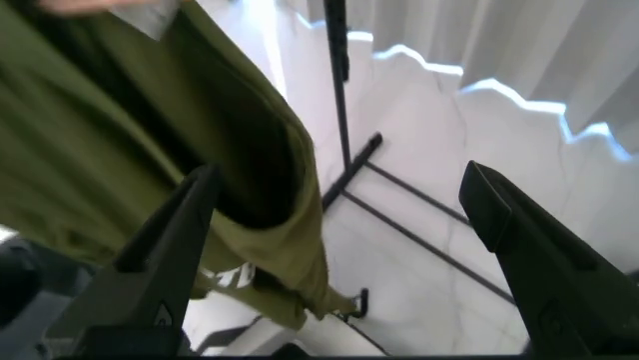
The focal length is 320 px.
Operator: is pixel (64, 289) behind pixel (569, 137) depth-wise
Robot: No
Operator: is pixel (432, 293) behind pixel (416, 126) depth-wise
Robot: No
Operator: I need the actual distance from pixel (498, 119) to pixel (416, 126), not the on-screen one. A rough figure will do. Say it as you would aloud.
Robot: Three hundred five millimetres
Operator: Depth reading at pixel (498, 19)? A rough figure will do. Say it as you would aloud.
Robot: One thousand seventy-six millimetres
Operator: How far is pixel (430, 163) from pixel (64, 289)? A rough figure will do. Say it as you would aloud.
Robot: One thousand eighty-two millimetres
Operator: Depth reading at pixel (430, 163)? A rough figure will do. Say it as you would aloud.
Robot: One thousand one hundred seventy millimetres
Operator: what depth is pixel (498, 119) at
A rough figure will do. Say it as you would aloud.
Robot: One thousand two hundred twenty-one millimetres
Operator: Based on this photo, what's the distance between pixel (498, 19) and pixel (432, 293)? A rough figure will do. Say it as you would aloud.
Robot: Nine hundred twenty-one millimetres
